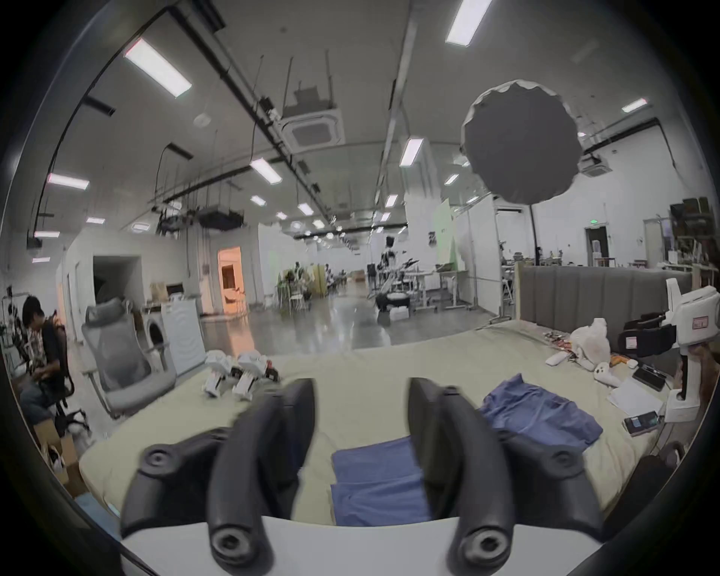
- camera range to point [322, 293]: 712.8cm
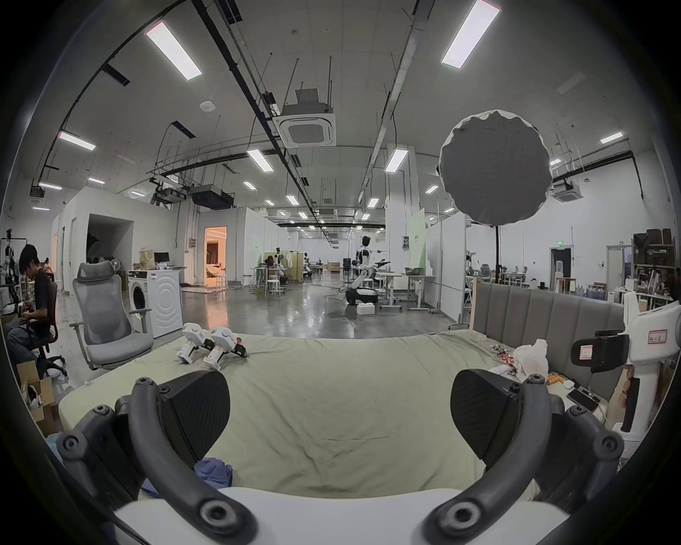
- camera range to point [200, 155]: 525.3cm
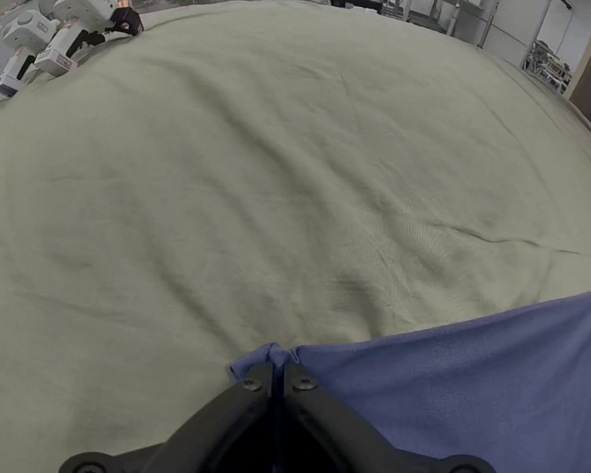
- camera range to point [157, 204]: 13.0cm
